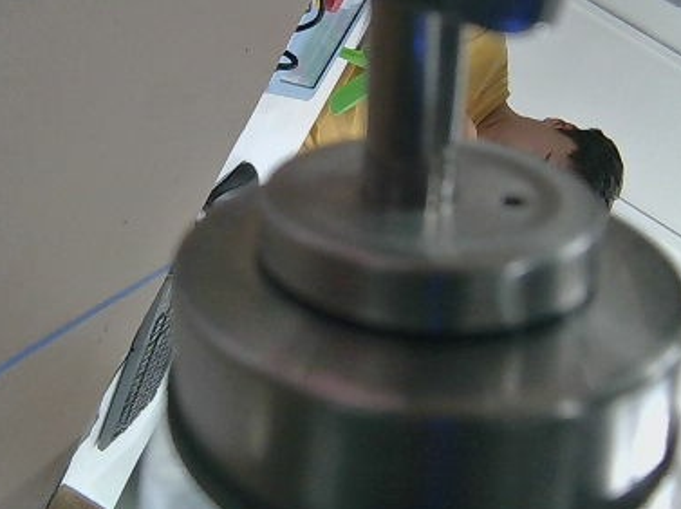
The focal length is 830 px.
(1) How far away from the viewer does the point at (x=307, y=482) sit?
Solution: around 0.174 m
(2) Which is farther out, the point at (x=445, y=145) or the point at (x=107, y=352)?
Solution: the point at (x=107, y=352)
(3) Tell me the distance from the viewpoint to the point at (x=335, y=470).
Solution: around 0.170 m
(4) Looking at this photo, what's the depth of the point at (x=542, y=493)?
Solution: around 0.174 m
